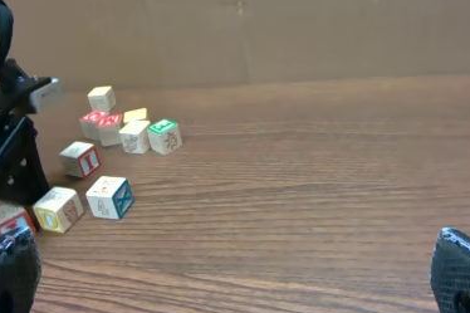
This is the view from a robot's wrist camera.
Q1. The cube at (78, 156): how wide?
[A] 4.1 cm
[B] 7.4 cm
A1. A

Q2. Can the hand, opened 2.6 cm, get around the block at (108, 195)?
[A] No
[B] Yes
A2. A

Q3. The block at (108, 195) or the cube at (78, 156), farther from camera?
[A] the cube
[B] the block
A3. A

Q4. What is the distance between the cube at (78, 156) and the block at (108, 195), measured point to point?
[A] 10.1 cm
[B] 5.9 cm
[C] 3.5 cm
[D] 17.1 cm
A4. A

